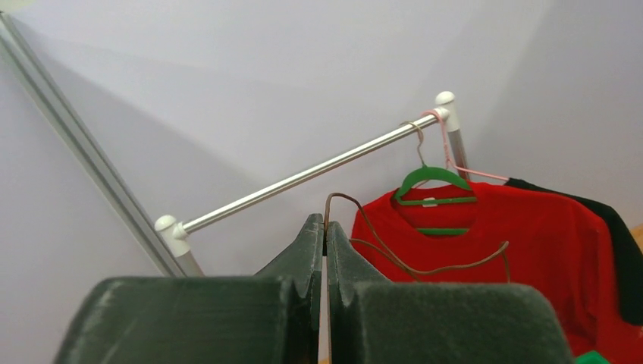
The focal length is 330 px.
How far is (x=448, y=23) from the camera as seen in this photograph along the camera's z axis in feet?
2.005

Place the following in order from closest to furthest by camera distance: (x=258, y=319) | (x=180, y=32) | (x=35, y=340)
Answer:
(x=258, y=319) → (x=180, y=32) → (x=35, y=340)

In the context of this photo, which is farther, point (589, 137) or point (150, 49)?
point (589, 137)

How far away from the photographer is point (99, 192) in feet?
1.963

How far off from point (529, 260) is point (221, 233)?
576 millimetres

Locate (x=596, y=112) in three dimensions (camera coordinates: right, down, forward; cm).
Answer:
(60.2, -16.3, 72.3)

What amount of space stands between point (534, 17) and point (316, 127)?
475 mm

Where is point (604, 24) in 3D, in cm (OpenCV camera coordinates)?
(56.1, -32.5, 65.5)

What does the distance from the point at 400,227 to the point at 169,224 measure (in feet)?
1.332

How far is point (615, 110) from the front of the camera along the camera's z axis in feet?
2.389

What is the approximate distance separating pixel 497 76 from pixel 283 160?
18.36 inches

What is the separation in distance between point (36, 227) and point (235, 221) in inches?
14.11

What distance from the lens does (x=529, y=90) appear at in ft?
2.236

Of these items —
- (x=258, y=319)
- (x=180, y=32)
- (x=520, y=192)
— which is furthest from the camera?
(x=180, y=32)

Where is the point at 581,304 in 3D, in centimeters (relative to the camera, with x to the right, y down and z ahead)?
(40.4, 18.9, 51.4)

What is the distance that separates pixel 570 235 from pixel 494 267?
14.4 centimetres

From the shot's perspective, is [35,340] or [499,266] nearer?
[499,266]

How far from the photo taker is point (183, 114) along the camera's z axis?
595 mm

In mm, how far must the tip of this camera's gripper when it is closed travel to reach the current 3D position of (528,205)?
433

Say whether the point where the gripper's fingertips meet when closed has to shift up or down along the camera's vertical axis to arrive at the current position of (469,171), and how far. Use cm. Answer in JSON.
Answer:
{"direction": "up", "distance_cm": 4.1}

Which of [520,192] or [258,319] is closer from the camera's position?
[258,319]

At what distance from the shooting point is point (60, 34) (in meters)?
0.520

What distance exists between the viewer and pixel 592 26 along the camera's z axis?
653 millimetres

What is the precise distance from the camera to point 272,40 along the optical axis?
0.575m

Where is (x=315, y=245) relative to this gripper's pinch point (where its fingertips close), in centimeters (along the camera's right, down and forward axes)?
(-0.3, 0.1, -4.2)

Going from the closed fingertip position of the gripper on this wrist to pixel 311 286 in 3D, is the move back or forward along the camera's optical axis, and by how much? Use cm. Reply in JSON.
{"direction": "back", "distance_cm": 7.8}

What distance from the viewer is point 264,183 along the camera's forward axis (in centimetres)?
66.6
